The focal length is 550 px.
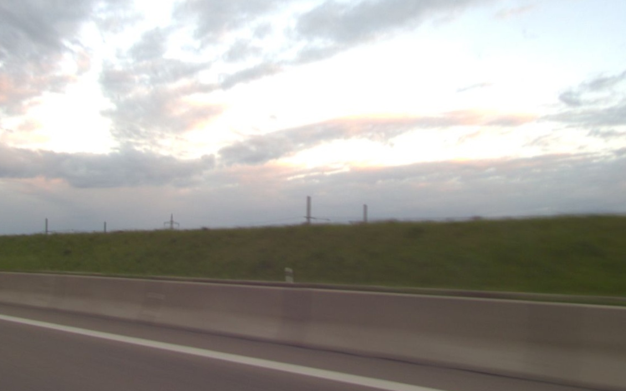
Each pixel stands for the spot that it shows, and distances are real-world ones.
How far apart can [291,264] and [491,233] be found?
12.4m

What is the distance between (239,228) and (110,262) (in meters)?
13.0

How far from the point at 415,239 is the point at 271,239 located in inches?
467

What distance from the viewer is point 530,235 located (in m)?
30.0

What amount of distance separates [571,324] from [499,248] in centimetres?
2492

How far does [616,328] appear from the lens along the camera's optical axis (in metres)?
5.74

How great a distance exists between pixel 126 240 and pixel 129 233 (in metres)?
1.30

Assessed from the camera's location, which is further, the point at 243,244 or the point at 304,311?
the point at 243,244

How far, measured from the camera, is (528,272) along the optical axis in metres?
27.3

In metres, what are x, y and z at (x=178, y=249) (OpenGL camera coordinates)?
(-11.41, -4.46, -45.74)

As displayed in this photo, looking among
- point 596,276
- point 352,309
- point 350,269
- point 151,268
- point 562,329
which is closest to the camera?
point 562,329

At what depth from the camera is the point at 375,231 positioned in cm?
3655

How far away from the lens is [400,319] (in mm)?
7113

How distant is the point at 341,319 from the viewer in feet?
25.0

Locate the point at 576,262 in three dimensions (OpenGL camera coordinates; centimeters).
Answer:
(1216, -305, -2682)

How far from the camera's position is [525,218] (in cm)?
3188

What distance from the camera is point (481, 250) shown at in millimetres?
30367

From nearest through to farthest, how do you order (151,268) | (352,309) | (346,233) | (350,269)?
(352,309) → (350,269) → (346,233) → (151,268)

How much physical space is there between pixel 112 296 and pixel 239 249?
1213 inches

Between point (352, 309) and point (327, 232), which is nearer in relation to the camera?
point (352, 309)

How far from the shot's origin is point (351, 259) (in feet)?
112

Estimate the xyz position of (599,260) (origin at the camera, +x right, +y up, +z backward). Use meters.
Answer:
(12.94, -2.93, -26.37)
